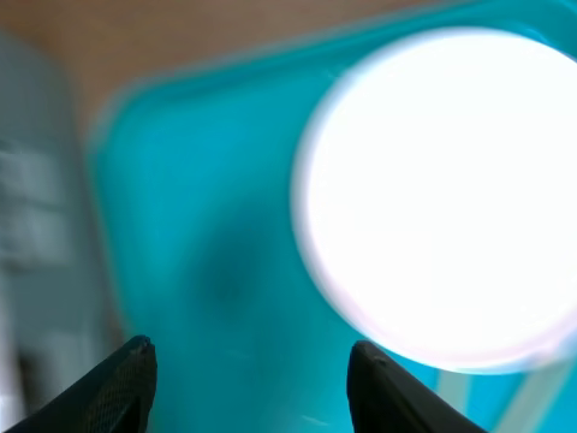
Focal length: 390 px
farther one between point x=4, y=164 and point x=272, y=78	point x=272, y=78
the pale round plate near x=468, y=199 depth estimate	23.8 cm
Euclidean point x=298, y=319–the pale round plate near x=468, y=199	12.3 cm
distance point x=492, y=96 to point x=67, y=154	24.1 cm
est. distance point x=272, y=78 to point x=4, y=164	15.4 cm
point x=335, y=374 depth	24.2 cm
